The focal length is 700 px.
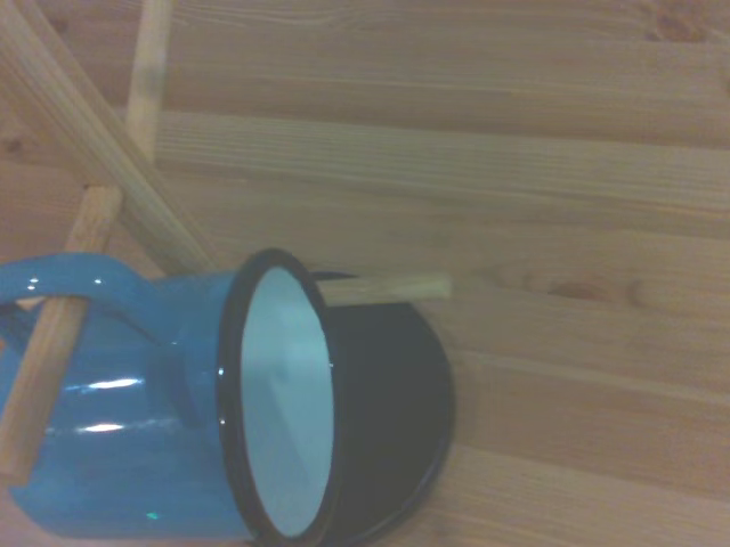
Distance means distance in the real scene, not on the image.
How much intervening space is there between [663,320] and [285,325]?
0.738ft

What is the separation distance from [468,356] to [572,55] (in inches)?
8.38

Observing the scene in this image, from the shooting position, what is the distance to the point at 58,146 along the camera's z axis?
0.178 m

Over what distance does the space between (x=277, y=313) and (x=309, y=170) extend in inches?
9.48

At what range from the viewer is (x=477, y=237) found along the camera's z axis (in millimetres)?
411

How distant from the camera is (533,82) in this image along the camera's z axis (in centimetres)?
45.0

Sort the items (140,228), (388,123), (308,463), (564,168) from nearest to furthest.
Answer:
(140,228)
(308,463)
(564,168)
(388,123)

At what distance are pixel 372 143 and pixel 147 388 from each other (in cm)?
30.2

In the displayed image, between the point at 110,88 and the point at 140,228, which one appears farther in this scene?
the point at 110,88

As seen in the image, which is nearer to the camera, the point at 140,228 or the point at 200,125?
the point at 140,228

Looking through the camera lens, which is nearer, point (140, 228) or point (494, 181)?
point (140, 228)

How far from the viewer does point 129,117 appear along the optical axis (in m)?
0.231

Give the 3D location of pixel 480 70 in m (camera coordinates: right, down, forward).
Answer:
(0.077, -0.137, 0.462)

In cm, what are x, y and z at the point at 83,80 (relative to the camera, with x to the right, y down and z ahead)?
(-6.9, -4.9, 17.5)

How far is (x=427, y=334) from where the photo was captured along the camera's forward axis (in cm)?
38.4

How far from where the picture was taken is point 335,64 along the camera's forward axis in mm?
491

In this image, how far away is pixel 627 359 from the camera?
1.190 ft

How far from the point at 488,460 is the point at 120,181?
24.0 centimetres

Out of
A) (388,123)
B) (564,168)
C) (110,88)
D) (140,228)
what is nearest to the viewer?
(140,228)

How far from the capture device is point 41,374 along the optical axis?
0.530ft

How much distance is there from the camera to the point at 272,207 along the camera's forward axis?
45.1 centimetres

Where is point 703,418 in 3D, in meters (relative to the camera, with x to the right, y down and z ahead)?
(0.165, 0.069, 0.343)

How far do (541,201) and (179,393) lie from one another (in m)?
0.286
